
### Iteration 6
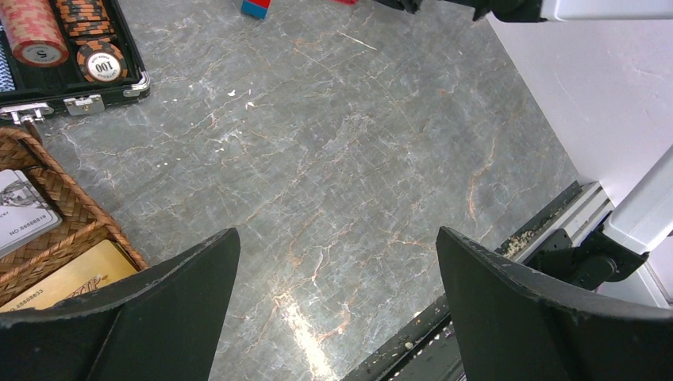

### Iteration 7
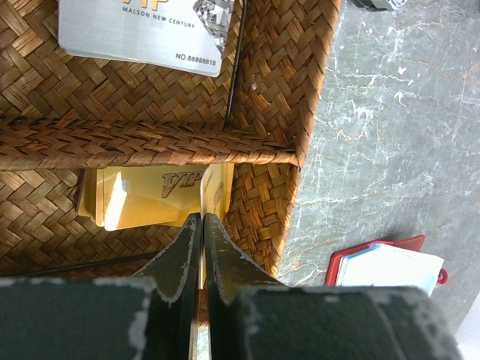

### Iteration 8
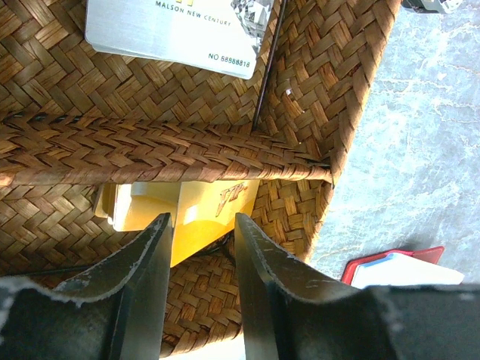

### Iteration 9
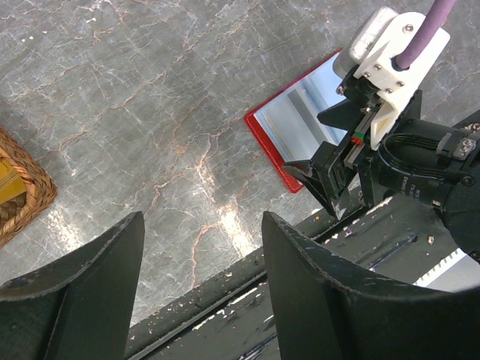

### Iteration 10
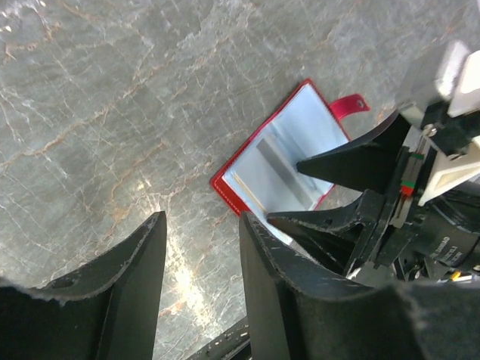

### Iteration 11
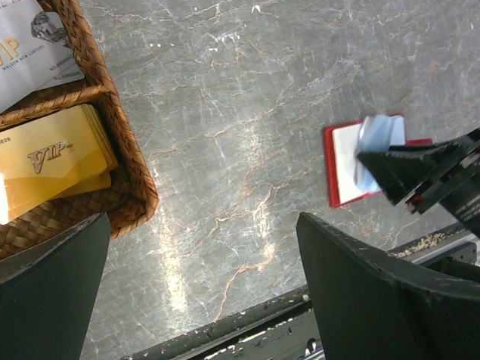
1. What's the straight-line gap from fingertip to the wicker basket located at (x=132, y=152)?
Approximately 4.0 in
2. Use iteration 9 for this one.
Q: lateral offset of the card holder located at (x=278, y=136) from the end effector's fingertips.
3.2 in to the right
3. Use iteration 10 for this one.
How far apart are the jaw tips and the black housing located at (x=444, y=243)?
Approximately 6.3 in
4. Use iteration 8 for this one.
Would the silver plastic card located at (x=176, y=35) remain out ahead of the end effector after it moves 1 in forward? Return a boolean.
True
